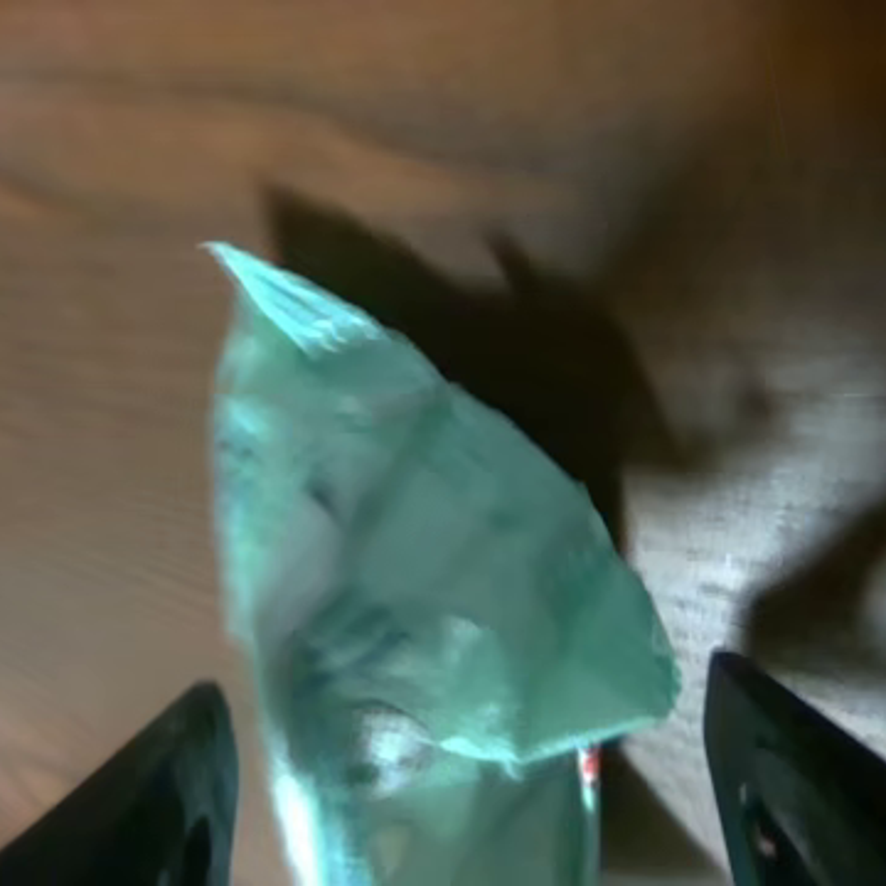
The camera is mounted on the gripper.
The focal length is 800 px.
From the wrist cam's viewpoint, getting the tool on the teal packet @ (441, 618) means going up.
